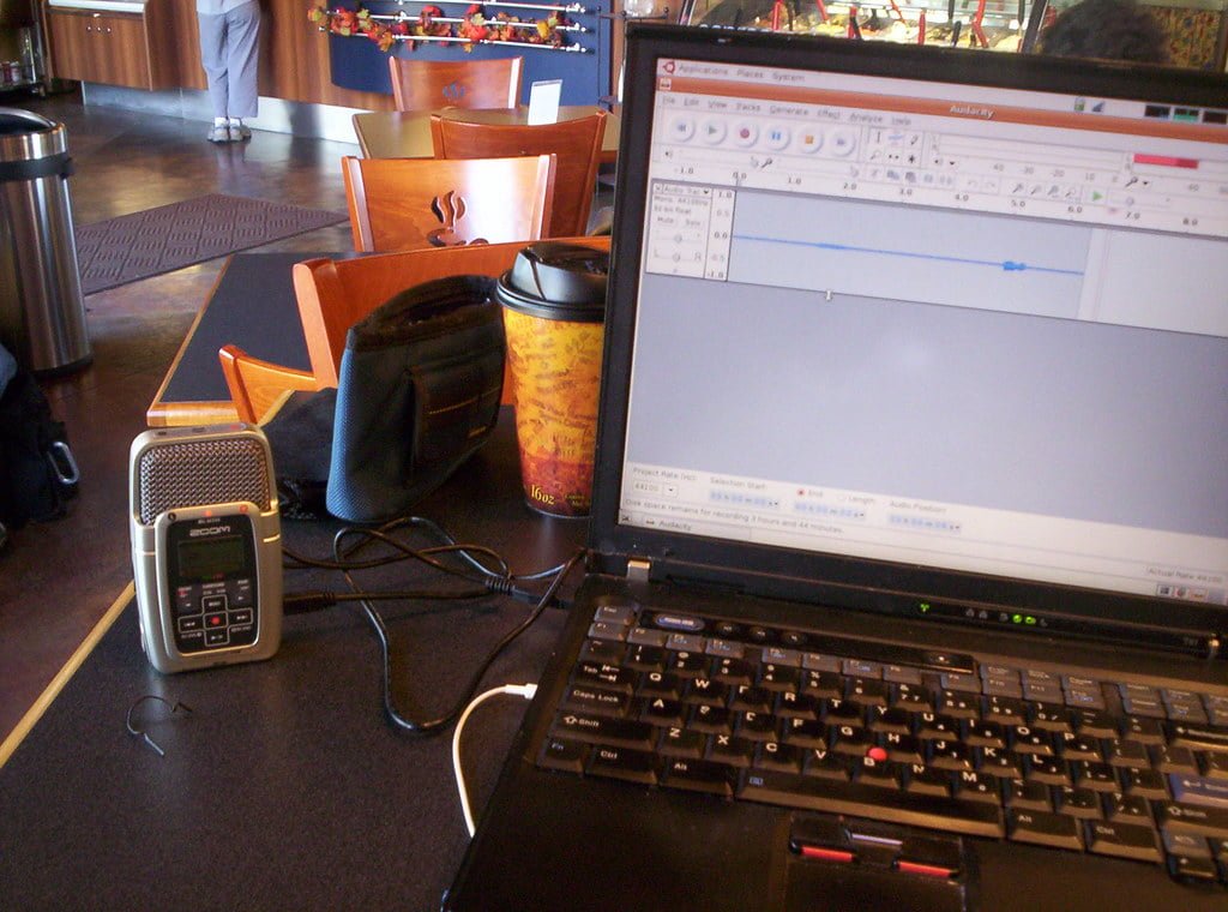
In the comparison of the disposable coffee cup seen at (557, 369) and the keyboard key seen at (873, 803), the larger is the disposable coffee cup.
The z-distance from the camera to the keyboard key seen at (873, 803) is 70 centimetres.
